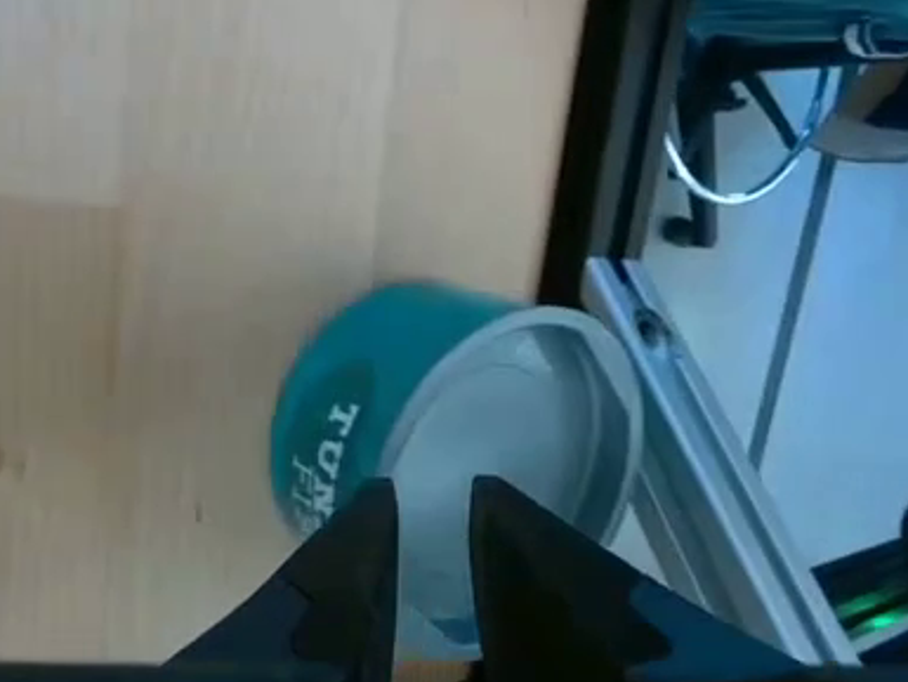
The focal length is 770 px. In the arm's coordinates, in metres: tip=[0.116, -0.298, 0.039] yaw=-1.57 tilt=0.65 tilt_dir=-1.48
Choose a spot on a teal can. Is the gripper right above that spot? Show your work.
Teal can: pixel (454, 468)
Going straight down, the gripper lands at: (318, 453)
Offset right in the picture ≈ 0.023 m
Offset up in the picture ≈ -0.006 m
Picture right, in the arm's axes = (cos(yaw), sin(yaw)) = (cos(-1.57), sin(-1.57)) = (0.001, -1.000)
Picture up, in the arm's axes = (-sin(yaw), cos(yaw)) = (1.000, 0.001)
Move = offset right × picture right + offset up × picture up = 0.023 × (0.001, -1.000) + (-0.006) × (1.000, 0.001) = (-0.006, -0.023) m
Target = tip + move = (0.116, -0.298) + (-0.006, -0.023) = (0.110, -0.321) m
Length of the move = √((-0.006)² + (-0.023)²) = 0.024 m
Lined up (within 0.02 m)? 0.024 ≥ 0.02, so no
